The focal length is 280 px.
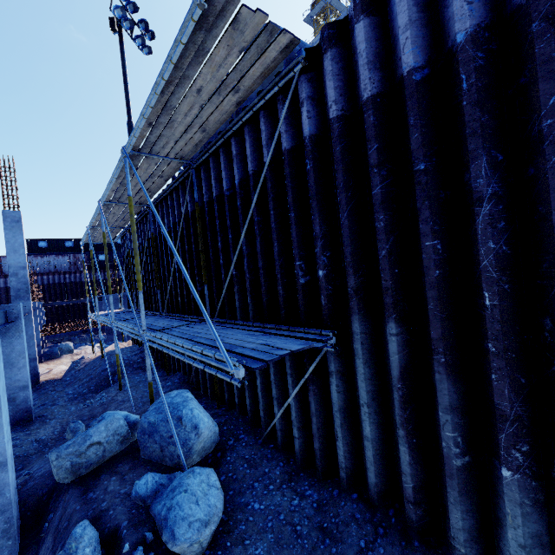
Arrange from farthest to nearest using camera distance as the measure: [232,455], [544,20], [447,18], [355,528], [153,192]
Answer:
[153,192] → [232,455] → [355,528] → [447,18] → [544,20]

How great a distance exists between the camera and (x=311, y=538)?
3.60 metres

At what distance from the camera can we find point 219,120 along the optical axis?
209 inches

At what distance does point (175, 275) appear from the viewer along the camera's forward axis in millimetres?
9062

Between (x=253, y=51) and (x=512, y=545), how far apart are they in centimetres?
619

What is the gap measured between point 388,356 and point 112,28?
812 inches

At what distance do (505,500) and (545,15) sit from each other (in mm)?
4082

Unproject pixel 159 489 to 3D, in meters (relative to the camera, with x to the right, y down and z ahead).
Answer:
(-1.79, 3.21, 4.20)

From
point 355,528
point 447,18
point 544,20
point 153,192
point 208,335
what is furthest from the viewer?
point 153,192

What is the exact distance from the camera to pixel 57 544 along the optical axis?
4027 millimetres

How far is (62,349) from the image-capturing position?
17031mm

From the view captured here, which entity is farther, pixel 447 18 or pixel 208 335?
pixel 208 335

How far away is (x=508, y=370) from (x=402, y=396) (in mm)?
1133

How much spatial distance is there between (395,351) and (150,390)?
5130 millimetres

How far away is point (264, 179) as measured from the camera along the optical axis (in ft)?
16.9

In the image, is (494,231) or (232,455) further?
(232,455)

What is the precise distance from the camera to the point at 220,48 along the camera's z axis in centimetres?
367

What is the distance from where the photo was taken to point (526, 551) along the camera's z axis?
97.8 inches

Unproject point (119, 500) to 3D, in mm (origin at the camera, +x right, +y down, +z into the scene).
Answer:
(-2415, 3407, 4234)

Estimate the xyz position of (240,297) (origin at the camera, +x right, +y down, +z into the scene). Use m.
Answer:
(-0.79, 0.42, 5.96)

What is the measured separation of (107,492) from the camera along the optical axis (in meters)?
4.47

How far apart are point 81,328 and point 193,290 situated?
61.7ft

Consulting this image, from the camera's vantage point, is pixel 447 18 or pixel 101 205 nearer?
pixel 447 18
